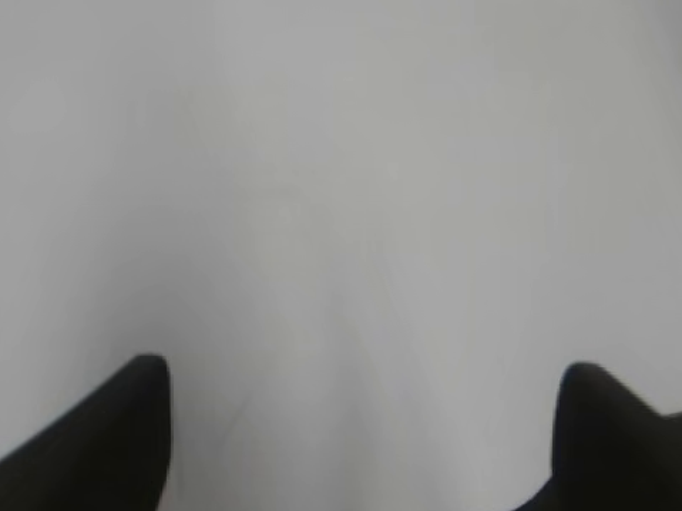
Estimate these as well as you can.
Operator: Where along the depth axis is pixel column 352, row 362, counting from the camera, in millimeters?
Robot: roughly 317 mm
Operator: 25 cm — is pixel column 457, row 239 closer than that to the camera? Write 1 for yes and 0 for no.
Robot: 0
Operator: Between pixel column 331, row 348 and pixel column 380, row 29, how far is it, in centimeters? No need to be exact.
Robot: roughly 19 cm
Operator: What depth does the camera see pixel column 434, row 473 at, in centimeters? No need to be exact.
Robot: roughly 30 cm
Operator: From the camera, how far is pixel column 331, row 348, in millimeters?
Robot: roughly 319 mm
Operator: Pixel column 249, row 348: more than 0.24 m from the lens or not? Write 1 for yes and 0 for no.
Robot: 1
